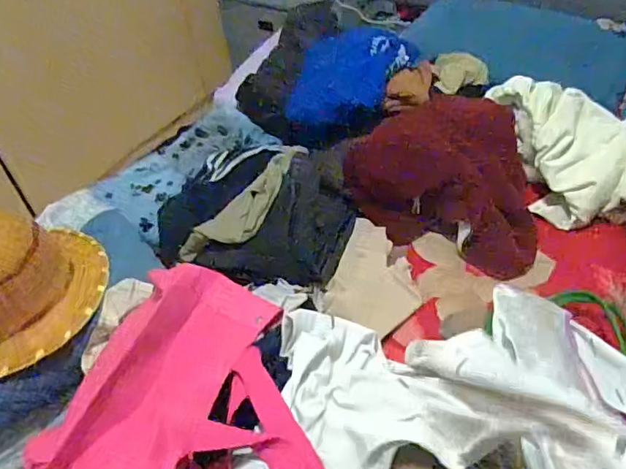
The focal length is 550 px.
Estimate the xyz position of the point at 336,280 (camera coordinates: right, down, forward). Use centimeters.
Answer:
(4.6, 8.7, 104.8)

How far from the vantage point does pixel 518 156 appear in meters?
1.182

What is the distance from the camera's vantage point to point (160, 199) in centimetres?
116.2

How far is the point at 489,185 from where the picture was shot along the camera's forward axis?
1.132 meters

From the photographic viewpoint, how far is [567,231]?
1.110m

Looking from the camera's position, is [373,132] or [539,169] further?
[373,132]

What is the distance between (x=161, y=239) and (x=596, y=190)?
87.4 centimetres

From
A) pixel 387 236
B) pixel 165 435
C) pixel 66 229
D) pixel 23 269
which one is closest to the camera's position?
pixel 165 435

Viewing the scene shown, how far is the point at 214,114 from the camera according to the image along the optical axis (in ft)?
4.399

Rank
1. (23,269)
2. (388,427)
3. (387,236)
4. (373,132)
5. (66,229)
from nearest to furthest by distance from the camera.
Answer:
1. (388,427)
2. (23,269)
3. (66,229)
4. (387,236)
5. (373,132)

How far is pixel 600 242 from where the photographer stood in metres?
1.070

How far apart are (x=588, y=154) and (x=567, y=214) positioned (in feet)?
0.487

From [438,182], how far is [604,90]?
892 mm

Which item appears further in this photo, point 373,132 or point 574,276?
point 373,132

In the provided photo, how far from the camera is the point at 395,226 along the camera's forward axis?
112.8 cm

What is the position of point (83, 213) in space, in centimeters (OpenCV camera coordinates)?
(-42.0, -3.8, 103.9)

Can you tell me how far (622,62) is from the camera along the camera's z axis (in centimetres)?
160.3

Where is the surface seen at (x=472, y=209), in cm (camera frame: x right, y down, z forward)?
(32.8, -5.2, 111.2)

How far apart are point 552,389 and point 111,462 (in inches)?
22.28

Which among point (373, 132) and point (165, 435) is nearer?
point (165, 435)

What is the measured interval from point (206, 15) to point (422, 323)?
1429 mm

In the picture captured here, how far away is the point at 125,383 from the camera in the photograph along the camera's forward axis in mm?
713

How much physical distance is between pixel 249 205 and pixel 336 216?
176 millimetres
